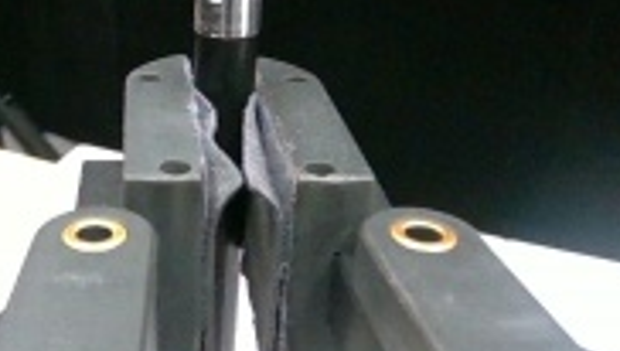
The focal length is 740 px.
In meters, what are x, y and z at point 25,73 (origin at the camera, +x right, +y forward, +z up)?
(-0.525, 1.298, 0.190)

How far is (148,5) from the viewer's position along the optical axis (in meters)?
1.16

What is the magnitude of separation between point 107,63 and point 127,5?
0.383ft

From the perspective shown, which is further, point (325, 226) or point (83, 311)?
point (325, 226)

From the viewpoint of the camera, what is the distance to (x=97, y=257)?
0.231 ft

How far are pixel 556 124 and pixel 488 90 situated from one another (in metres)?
0.09

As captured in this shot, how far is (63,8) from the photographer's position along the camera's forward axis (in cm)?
121.0

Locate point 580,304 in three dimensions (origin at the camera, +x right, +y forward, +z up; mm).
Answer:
(122, 375, -60)

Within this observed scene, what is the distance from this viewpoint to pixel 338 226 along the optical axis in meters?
0.09

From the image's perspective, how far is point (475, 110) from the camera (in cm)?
104.9

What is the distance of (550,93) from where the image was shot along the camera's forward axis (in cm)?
101.3

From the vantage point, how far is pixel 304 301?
3.45 inches

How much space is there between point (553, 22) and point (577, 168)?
0.20m

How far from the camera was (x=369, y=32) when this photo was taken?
3.415 feet

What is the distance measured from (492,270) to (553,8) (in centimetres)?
96.0

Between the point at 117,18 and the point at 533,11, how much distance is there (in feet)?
2.05

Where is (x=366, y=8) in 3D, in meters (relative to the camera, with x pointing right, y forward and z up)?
(0.071, 1.029, 0.227)

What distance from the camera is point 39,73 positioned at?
128.8 centimetres

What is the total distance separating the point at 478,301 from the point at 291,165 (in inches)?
1.04
